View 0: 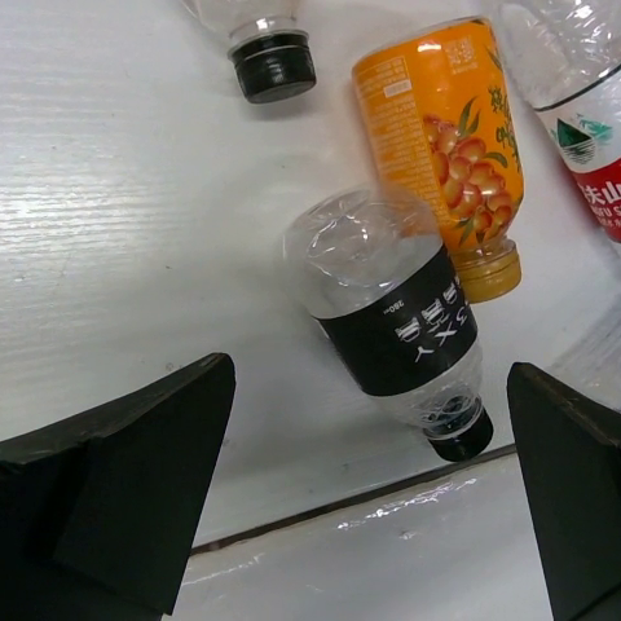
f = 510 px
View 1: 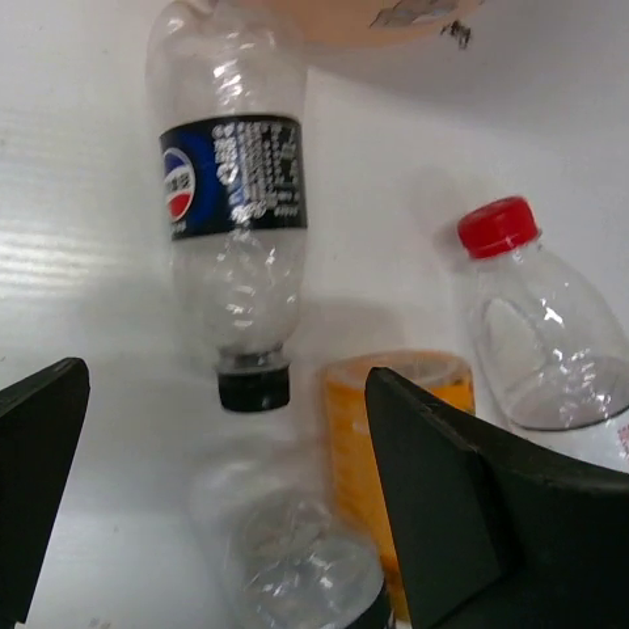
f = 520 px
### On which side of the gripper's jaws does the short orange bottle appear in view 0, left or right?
right

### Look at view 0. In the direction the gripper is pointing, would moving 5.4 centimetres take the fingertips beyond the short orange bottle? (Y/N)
N

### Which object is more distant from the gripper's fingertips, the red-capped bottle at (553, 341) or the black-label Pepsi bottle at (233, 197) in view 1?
the red-capped bottle

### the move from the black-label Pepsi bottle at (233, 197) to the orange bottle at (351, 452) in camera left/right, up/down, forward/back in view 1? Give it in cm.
4.8 centimetres right; 9.8 centimetres down; 2.8 centimetres forward

